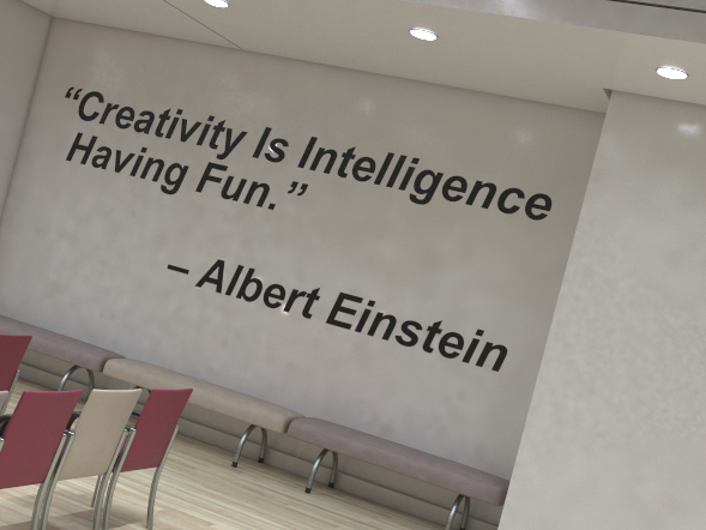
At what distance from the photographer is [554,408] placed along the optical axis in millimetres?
7546

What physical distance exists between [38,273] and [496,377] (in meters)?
4.65

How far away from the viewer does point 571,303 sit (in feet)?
24.9

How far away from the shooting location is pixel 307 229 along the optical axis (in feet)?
30.6

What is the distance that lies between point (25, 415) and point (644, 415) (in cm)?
427

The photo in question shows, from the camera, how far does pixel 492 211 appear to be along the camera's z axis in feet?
28.7

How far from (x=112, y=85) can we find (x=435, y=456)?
4768mm

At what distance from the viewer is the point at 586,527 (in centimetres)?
738

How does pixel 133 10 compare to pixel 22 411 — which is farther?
pixel 133 10

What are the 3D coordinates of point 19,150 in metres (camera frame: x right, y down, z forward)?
(-3.33, -1.14, 10.55)

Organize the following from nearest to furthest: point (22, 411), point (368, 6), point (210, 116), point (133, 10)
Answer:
point (22, 411) < point (368, 6) < point (133, 10) < point (210, 116)

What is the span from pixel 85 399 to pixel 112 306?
91 cm

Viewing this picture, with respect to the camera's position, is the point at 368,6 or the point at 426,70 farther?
the point at 426,70

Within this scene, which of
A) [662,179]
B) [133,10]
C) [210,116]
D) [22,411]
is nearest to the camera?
[22,411]

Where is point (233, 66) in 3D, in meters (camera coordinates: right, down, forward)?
(-1.10, -1.82, 9.75)

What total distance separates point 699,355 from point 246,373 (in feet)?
13.0

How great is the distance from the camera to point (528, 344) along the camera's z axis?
8519 mm

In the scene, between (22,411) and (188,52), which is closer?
(22,411)

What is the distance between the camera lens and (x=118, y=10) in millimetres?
9298

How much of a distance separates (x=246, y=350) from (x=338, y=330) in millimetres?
900

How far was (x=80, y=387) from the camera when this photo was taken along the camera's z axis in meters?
9.95

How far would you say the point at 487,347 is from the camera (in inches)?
340

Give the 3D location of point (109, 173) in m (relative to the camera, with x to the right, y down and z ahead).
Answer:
(-2.33, -0.88, 10.14)
